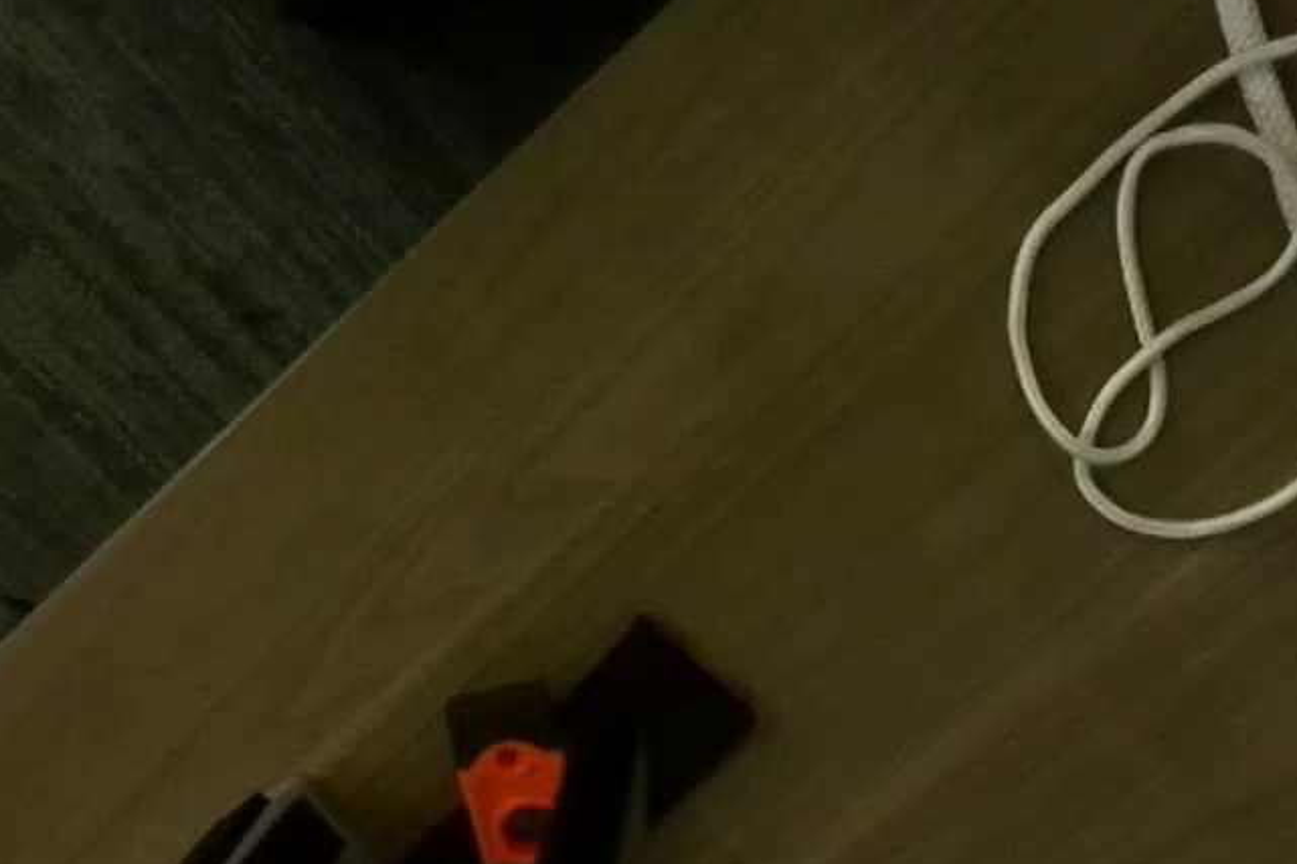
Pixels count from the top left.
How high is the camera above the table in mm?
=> about 579mm
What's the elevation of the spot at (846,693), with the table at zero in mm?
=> about 0mm
